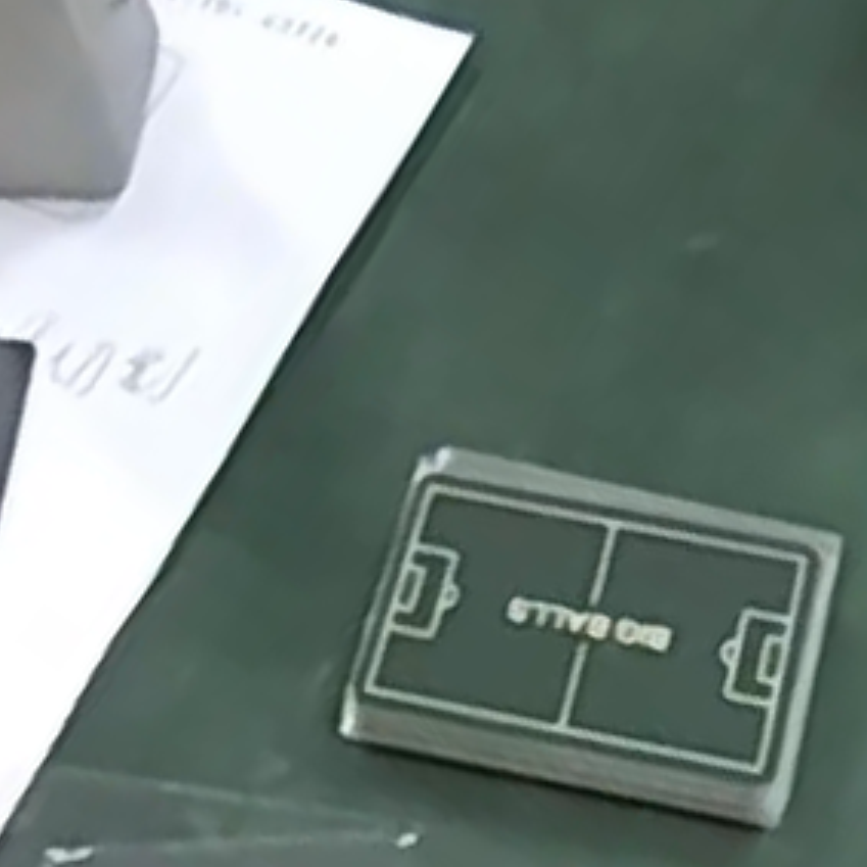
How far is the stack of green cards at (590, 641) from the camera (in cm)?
38.6
